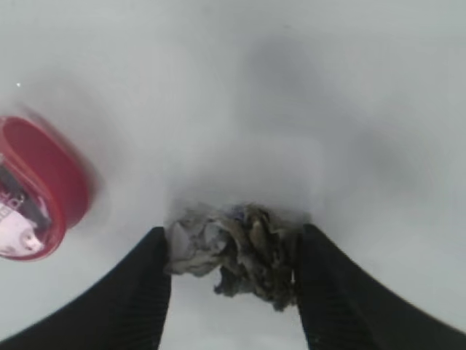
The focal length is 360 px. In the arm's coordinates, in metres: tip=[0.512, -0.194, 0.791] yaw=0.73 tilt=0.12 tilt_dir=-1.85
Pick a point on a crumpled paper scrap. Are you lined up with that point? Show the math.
Crumpled paper scrap: at (233, 256)
Spot straight below the gripper: (231, 236)
Error right in the picture: about 0.001 m
Error up in the picture: about 0.001 m
Picture right, in the arm's axes = (cos(yaw), sin(yaw)) = (cos(0.73), sin(0.73)) = (0.745, 0.667)
Picture up, in the arm's axes = (-sin(yaw), cos(yaw)) = (-0.667, 0.745)
Move = error right * picture right + error up * picture up = 0.001 * (0.745, 0.667) + 0.001 * (-0.667, 0.745) = (0.000, 0.001) m
Goal = tip + move = (0.512, -0.194) + (0.000, 0.001) = (0.512, -0.193) m
Distance to move = sqrt(0.000^2 + 0.001^2) = 0.001 m
Lined up (within 0.02 m)? 0.001 < 0.02, so yes
